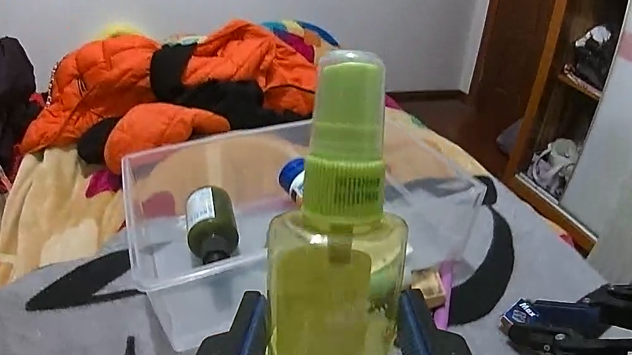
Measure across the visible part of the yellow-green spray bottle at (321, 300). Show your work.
Physical span ≈ 3.8 cm
Edge pixels: (266, 295), (398, 307)
Apparent span = sqrt((398 - 266)^2 + (307 - 295)^2) = 133 px
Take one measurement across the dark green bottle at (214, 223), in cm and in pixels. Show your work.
Physical span ≈ 3.9 cm
Edge pixels: (186, 230), (235, 219)
Apparent span = sqrt((235 - 186)^2 + (230 - 219)^2) = 50 px
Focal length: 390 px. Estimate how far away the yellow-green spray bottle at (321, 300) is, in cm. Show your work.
Depth = focal length * physical span / apparent span = 390 * 3.8 / 133 = 11.1 cm
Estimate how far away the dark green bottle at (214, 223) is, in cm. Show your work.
Depth = focal length * physical span / apparent span = 390 * 3.9 / 50 = 30.4 cm
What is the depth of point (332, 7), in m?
1.883
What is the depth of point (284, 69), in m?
0.925
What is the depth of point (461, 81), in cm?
261.4
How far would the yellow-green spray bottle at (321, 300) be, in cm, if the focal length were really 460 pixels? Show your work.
Depth = focal length * physical span / apparent span = 460 * 3.8 / 133 = 13.1 cm
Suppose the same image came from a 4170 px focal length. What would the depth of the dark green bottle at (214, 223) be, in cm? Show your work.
Depth = focal length * physical span / apparent span = 4170 * 3.9 / 50 = 325.3 cm
